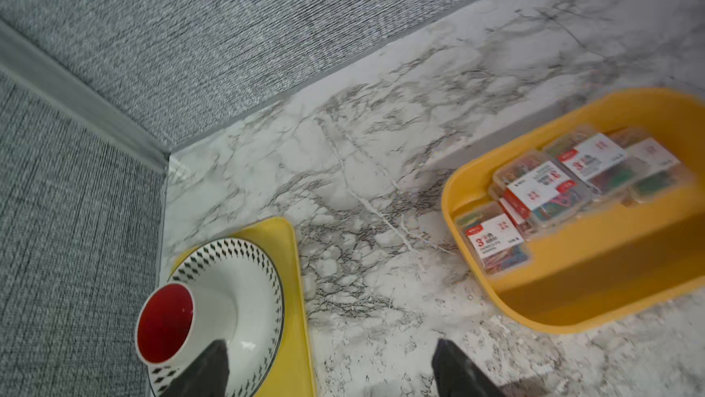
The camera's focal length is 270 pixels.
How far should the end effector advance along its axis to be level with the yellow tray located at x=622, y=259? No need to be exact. about 6 in
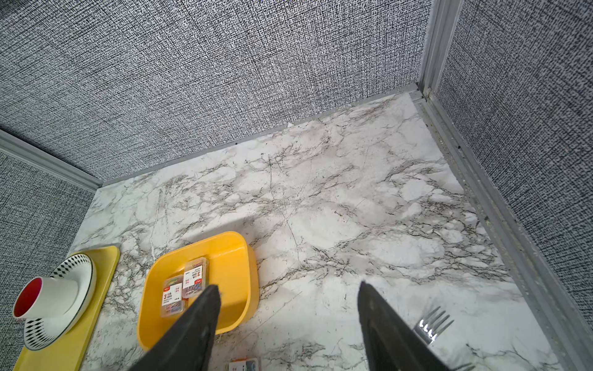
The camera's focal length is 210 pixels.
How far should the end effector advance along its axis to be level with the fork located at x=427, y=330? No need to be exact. about 5 in
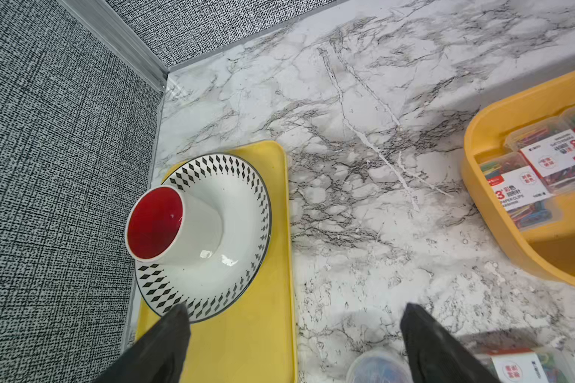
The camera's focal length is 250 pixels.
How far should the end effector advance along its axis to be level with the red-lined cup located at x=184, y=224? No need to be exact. about 6 in
